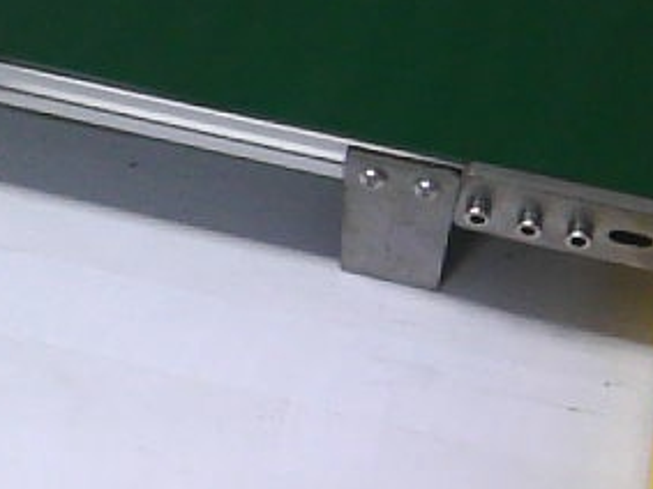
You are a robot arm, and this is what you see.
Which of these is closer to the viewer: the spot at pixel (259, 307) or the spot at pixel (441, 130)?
the spot at pixel (441, 130)
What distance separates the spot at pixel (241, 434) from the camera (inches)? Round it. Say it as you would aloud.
fourteen inches
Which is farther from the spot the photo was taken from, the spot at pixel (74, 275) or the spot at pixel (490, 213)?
the spot at pixel (74, 275)
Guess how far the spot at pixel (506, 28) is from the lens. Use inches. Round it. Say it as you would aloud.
thirteen inches
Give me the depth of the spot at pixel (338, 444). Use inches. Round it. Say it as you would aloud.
fourteen inches
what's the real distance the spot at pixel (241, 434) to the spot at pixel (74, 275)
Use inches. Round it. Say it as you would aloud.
three inches
